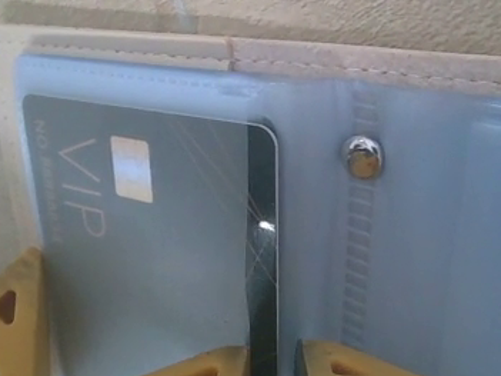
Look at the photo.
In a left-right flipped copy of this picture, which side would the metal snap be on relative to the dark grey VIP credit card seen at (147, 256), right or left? left
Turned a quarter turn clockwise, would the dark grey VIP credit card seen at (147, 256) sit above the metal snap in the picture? yes
